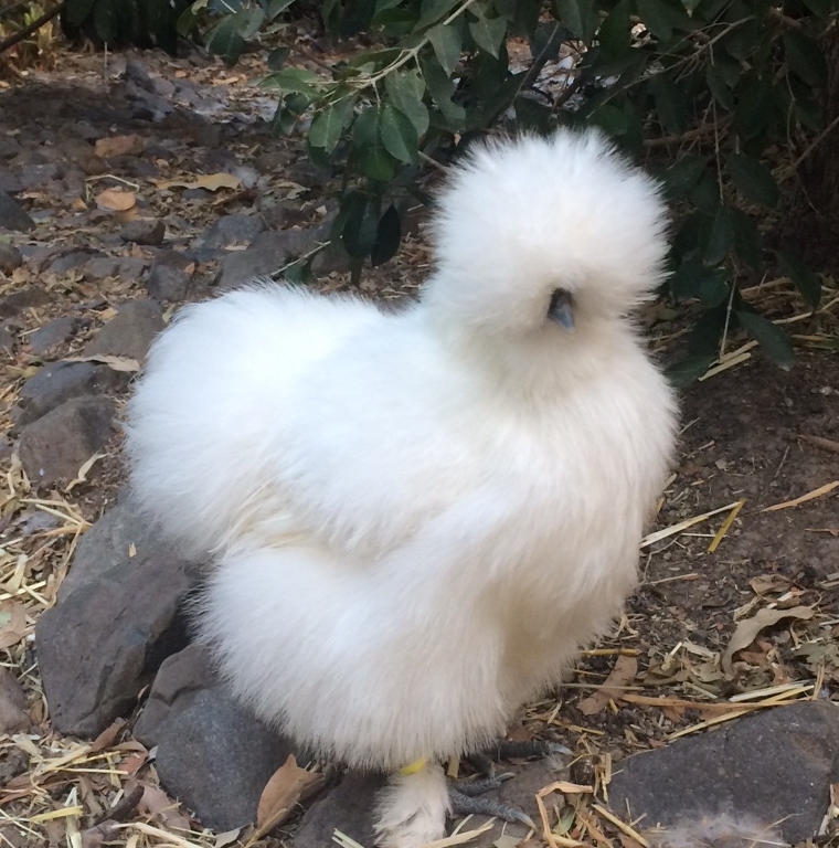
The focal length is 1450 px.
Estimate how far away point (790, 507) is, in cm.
88.4
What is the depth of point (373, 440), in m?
0.675
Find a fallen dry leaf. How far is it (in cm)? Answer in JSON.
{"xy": [756, 627], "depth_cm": 81.4}
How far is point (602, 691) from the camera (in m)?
0.815
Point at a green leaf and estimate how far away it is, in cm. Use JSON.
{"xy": [444, 95], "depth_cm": 80.9}
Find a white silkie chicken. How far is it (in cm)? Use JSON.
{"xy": [425, 468], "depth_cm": 66.2}
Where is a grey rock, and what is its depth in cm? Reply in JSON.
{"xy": [110, 640], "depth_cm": 83.0}
